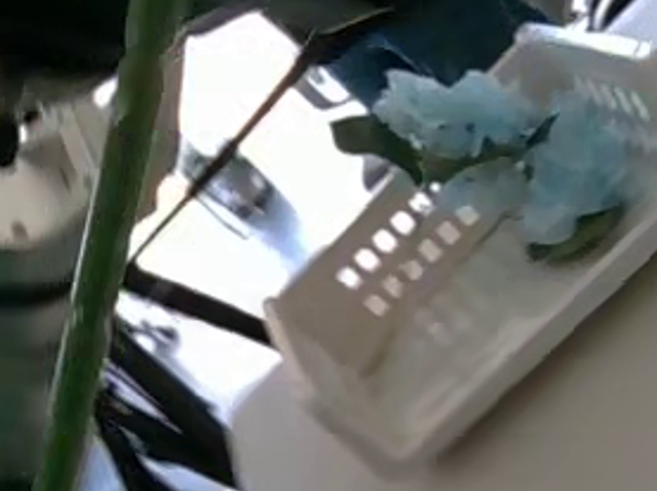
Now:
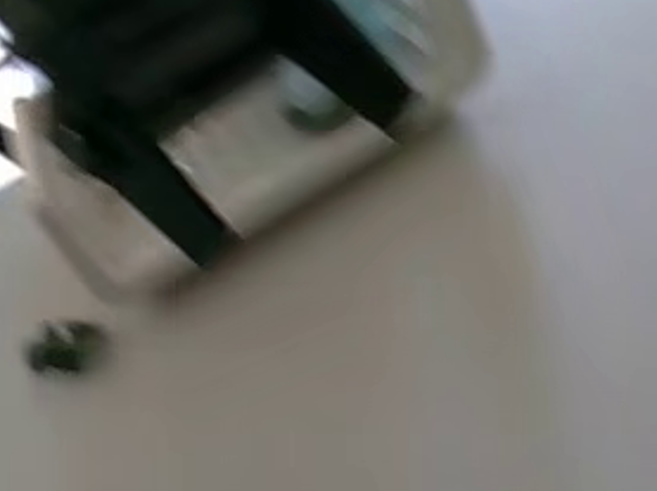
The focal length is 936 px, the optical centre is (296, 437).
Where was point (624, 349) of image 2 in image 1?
out of view
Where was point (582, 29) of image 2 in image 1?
out of view
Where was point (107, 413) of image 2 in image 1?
out of view
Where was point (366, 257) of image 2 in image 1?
[650, 383]
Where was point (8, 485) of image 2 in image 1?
out of view
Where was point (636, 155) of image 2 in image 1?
out of view
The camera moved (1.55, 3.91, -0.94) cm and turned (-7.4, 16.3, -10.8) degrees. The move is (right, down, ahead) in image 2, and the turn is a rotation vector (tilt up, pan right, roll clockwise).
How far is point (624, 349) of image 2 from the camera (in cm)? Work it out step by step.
Match in image 1: out of view, so can't triangulate
Depth by eye ≈ 52.9 cm
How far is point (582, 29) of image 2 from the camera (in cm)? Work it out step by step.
Match in image 1: out of view, so can't triangulate
Depth by eye ≈ 74.6 cm
